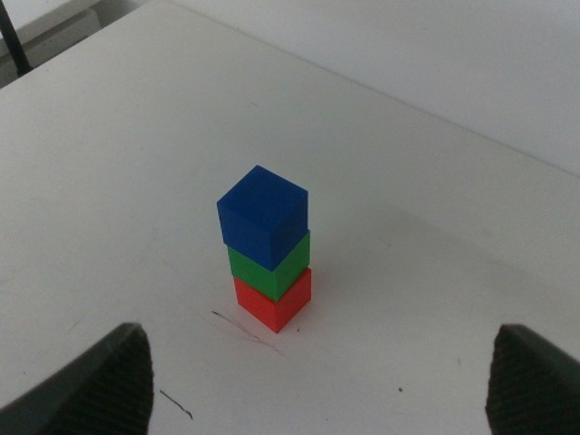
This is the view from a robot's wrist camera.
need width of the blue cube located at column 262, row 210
roughly 6.9 cm
